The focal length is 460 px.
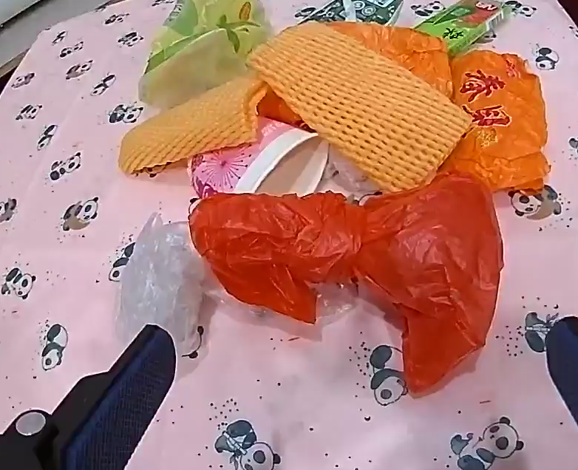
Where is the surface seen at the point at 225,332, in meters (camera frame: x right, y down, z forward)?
(-0.037, 0.057, 0.260)

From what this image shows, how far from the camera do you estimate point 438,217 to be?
205 millimetres

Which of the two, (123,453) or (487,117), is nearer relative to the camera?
(123,453)

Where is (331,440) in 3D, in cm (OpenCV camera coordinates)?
(1.8, 10.5, 21.4)

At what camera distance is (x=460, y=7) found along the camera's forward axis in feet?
1.21

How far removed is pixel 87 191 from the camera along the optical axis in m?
0.35

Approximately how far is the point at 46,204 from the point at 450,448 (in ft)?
1.14

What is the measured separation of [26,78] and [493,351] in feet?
1.91

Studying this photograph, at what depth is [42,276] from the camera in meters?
0.31

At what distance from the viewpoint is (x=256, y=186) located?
0.26m

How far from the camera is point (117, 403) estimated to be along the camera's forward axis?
8.8cm

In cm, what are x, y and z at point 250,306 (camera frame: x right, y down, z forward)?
(-2.3, 4.2, 26.4)

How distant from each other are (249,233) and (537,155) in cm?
18.8

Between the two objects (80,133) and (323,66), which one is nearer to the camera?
(323,66)

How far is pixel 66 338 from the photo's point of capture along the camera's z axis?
27.8 cm

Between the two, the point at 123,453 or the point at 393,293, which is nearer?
the point at 123,453

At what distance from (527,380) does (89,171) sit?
0.36 m

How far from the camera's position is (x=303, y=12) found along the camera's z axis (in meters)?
0.44

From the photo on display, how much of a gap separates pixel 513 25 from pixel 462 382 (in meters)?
0.35

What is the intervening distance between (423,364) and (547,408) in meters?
0.07

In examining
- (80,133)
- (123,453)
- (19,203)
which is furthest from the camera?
(80,133)

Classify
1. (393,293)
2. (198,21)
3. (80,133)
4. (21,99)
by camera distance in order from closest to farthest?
(393,293), (198,21), (80,133), (21,99)

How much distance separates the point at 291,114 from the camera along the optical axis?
287mm
